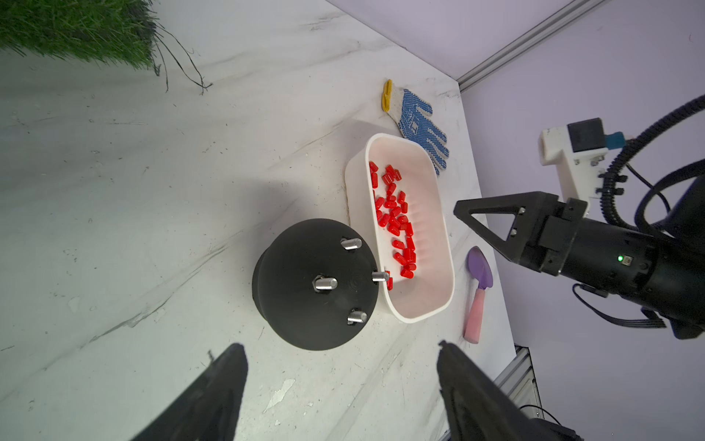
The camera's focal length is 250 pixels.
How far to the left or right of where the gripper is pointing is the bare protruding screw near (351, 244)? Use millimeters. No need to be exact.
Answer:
Right: 4 mm.
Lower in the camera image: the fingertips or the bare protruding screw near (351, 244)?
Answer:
The fingertips.
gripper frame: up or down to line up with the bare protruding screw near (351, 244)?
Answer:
Down.
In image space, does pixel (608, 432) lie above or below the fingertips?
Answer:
Below.
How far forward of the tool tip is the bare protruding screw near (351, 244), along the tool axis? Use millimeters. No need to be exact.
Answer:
117 mm.
